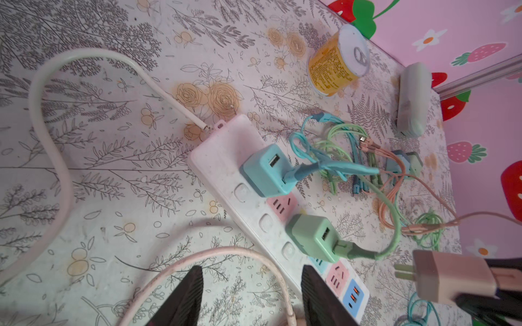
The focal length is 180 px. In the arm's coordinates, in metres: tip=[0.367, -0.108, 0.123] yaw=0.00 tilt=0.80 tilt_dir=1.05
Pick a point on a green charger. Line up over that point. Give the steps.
Green charger: pixel (313, 237)
Where the gripper would land: (210, 248)
Gap right in the image ≈ 0.087 m
Gap up in the image ≈ 0.008 m
Image right, in the arm's axes = (cos(yaw), sin(yaw)) = (cos(0.00), sin(0.00)) = (1.000, 0.000)
Image up, in the arm's axes = (-sin(yaw), cos(yaw)) = (0.000, 1.000)
Move = gap right · image right + gap up · image up = 0.087 · (1.000, 0.000) + 0.008 · (0.000, 1.000) = (0.087, 0.008) m
New position = tip + move = (0.367, -0.108) + (0.087, 0.008) = (0.454, -0.100) m
Length of the move = √(0.087² + 0.008²) = 0.087 m
Lined up before moving (within 0.02 m)? 0.087 ≥ 0.02, so no
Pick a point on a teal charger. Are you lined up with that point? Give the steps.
Teal charger: pixel (265, 169)
Where the gripper would land: (210, 248)
Gap right in the image ≈ 0.032 m
Gap up in the image ≈ 0.063 m
Image right, in the arm's axes = (cos(yaw), sin(yaw)) = (cos(0.00), sin(0.00)) = (1.000, 0.000)
Image up, in the arm's axes = (-sin(yaw), cos(yaw)) = (0.000, 1.000)
Move = gap right · image right + gap up · image up = 0.032 · (1.000, 0.000) + 0.063 · (0.000, 1.000) = (0.032, 0.063) m
New position = tip + move = (0.367, -0.108) + (0.032, 0.063) = (0.399, -0.045) m
Length of the move = √(0.032² + 0.063²) = 0.071 m
Lined up (within 0.02 m)? 0.071 ≥ 0.02, so no
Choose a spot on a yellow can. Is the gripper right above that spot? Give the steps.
Yellow can: pixel (336, 64)
Where the gripper would land: (210, 248)
Gap right in the image ≈ 0.166 m
Gap up in the image ≈ 0.225 m
Image right, in the arm's axes = (cos(yaw), sin(yaw)) = (cos(0.00), sin(0.00)) = (1.000, 0.000)
Image up, in the arm's axes = (-sin(yaw), cos(yaw)) = (0.000, 1.000)
Move = gap right · image right + gap up · image up = 0.166 · (1.000, 0.000) + 0.225 · (0.000, 1.000) = (0.166, 0.225) m
New position = tip + move = (0.367, -0.108) + (0.166, 0.225) = (0.533, 0.117) m
Length of the move = √(0.166² + 0.225²) = 0.280 m
Lined up (within 0.02 m)? 0.280 ≥ 0.02, so no
